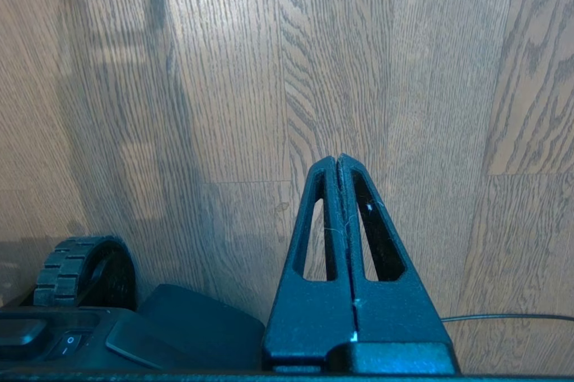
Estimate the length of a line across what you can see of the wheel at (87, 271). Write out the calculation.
Actual size ~ 11.7 cm
Edges: (42, 270), (134, 273)
Size in the image = sqrt((134 - 42)**2 + (273 - 270)**2) = 92 px
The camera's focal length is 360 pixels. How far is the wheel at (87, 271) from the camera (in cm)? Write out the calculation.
Depth = focal length * actual size / size in the image = 360 * 11.7 / 92 = 45.8 cm
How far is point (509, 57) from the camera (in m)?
0.409
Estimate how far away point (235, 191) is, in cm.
50.0
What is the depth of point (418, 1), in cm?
39.0
